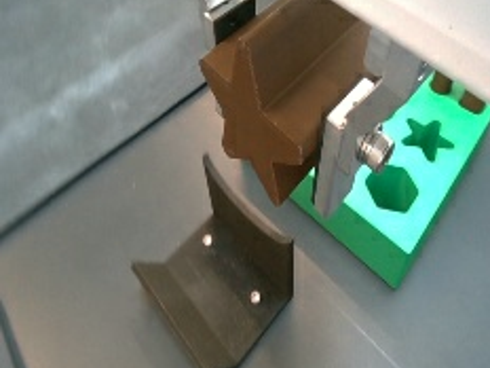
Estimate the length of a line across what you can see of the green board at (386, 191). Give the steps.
True size ≈ 19.0 cm
Edges: (342, 243), (460, 108)
Apparent size = √((460 − 342)² + (243 − 108)²) = 179 px
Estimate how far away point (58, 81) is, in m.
0.42
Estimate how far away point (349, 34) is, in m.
0.14
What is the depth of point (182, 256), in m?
0.36
